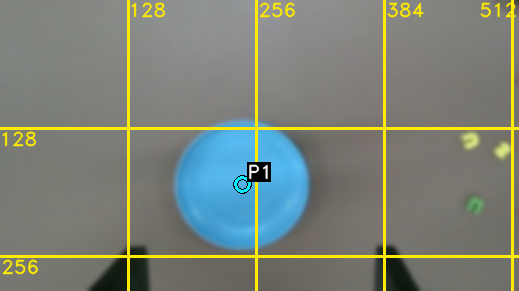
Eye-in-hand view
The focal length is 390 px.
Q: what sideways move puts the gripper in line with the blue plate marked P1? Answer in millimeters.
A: From here, 60 mm to the left.
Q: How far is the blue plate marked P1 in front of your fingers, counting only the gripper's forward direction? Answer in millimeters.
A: 421 mm ahead.
